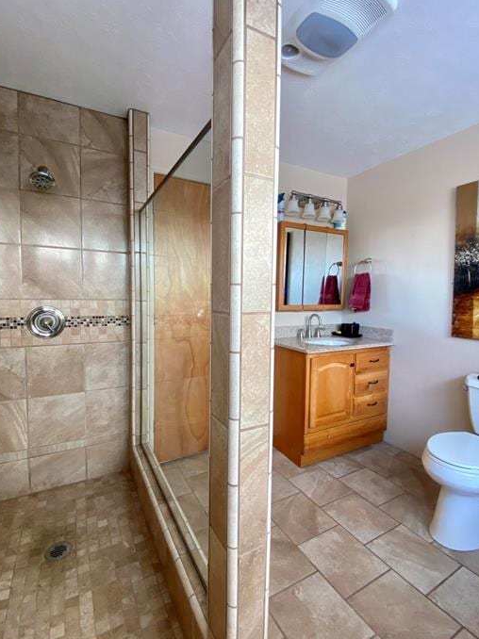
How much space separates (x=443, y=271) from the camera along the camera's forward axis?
7.24 feet

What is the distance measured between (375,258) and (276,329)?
1057 millimetres

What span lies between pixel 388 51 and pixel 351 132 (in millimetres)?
709

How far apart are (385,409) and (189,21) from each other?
9.24 feet

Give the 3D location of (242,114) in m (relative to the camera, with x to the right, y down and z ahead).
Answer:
(0.01, -0.47, 0.67)

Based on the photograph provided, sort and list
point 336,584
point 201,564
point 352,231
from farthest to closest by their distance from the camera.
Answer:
point 352,231
point 336,584
point 201,564

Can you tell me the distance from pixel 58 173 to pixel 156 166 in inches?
23.7

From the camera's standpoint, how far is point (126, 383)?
6.77ft

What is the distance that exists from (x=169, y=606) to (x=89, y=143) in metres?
2.44

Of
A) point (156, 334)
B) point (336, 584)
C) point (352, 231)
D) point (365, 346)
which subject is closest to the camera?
point (336, 584)

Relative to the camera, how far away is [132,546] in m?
1.50

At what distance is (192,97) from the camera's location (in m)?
1.68

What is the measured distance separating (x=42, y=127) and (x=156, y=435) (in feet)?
6.49

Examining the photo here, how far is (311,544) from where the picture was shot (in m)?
1.57

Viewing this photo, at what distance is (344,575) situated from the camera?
1.41 metres

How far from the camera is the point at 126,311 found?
2.03 metres

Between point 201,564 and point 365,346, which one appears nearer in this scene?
point 201,564

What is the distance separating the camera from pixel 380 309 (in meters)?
2.64

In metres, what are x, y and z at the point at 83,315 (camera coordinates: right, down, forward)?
(-1.01, -0.03, 1.89)

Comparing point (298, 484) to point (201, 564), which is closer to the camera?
point (201, 564)

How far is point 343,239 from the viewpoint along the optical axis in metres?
2.81

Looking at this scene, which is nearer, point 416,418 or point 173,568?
point 173,568

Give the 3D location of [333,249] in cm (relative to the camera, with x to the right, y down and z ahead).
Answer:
(85, -65, 277)
